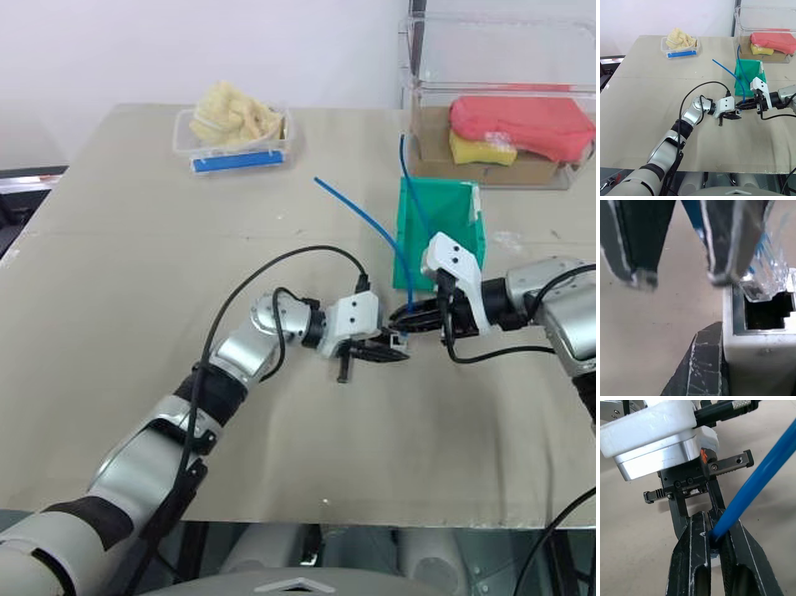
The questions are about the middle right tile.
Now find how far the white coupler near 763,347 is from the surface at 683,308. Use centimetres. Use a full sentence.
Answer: The estimated distance from the white coupler near 763,347 to the surface at 683,308 is 4.9 centimeters.
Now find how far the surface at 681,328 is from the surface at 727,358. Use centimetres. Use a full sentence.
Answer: The distance from the surface at 727,358 to the surface at 681,328 is 3.9 centimeters.
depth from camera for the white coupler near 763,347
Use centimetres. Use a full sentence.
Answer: Along the camera's viewing axis, the white coupler near 763,347 is 6.6 centimeters out.
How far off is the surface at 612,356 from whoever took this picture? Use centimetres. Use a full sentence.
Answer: From the viewpoint of this photo, the surface at 612,356 is 10.5 centimeters away.
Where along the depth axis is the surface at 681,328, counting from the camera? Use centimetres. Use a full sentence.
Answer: The camera is separated from the surface at 681,328 by 10.7 centimeters.
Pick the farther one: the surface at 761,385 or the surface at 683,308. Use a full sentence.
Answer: Comparing the surface at 683,308 and the surface at 761,385, the more distant object is the surface at 683,308.
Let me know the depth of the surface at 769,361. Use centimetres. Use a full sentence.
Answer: Looking through the camera, the surface at 769,361 is about 7.0 centimeters away.
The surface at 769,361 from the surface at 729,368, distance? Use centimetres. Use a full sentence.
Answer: The surface at 769,361 and the surface at 729,368 sit about 0.9 centimeters from each other.
